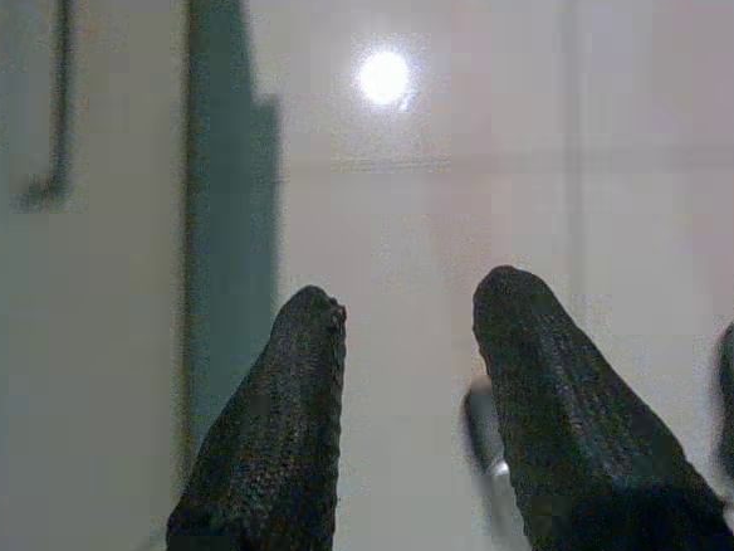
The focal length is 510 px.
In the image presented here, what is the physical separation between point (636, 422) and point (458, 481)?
614mm

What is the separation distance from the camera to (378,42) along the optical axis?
0.668m

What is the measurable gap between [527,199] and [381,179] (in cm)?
18.6

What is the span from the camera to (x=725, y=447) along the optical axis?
602 mm

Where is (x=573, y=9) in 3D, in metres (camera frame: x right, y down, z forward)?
(0.263, -0.339, 0.643)

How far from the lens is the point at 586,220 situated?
0.626 m

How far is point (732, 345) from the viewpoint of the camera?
1.952ft

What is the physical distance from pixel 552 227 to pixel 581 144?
0.362ft

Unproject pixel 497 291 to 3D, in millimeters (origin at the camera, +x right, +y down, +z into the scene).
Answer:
(23, 3, 89)

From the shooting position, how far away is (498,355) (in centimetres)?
8.8

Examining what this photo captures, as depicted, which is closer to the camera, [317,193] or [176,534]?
[176,534]

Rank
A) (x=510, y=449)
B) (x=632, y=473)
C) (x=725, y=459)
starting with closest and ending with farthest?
1. (x=632, y=473)
2. (x=510, y=449)
3. (x=725, y=459)

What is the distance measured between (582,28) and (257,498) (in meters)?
0.731

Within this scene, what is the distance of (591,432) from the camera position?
0.062 metres

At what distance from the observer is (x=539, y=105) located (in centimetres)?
64.2

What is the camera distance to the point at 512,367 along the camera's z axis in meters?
0.082

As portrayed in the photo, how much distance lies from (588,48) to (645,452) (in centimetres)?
70.1

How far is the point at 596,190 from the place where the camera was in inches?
24.66

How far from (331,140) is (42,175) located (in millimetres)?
376

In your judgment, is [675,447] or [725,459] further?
[725,459]

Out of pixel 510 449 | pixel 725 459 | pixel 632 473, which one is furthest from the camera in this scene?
pixel 725 459

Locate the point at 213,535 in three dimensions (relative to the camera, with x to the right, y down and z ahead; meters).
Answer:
(-0.017, 0.029, 0.057)
